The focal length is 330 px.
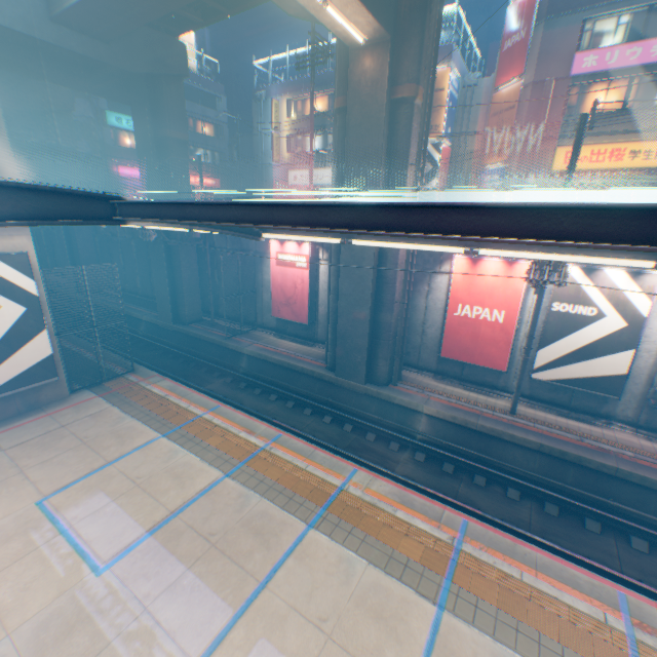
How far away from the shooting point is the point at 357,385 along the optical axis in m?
14.6

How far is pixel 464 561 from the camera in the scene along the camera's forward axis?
706 cm

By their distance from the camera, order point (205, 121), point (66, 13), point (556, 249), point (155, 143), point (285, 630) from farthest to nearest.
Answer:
point (205, 121)
point (155, 143)
point (66, 13)
point (285, 630)
point (556, 249)

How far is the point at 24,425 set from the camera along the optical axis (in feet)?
35.8

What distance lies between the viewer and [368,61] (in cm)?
1107

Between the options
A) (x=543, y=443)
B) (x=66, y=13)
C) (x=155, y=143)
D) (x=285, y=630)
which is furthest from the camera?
(x=155, y=143)

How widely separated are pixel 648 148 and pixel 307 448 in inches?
915

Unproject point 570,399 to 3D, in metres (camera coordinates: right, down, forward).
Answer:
(9.35, 2.76, 12.70)

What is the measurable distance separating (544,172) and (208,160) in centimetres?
3697

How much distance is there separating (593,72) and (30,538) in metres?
29.6

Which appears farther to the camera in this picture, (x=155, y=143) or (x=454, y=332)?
(x=155, y=143)

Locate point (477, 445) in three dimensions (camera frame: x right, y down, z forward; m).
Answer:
(5.51, 4.30, 12.12)

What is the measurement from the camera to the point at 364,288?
43.5 feet

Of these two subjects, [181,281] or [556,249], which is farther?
[181,281]

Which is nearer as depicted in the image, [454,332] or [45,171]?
[454,332]

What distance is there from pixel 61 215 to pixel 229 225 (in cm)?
261

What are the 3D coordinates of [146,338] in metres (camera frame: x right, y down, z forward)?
(-11.84, 0.63, 21.34)

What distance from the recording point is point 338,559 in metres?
6.96

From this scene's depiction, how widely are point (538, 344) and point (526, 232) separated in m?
12.0

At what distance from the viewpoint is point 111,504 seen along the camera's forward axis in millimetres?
8086

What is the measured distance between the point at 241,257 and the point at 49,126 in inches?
751

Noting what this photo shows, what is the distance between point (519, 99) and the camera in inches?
792

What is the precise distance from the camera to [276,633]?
570cm
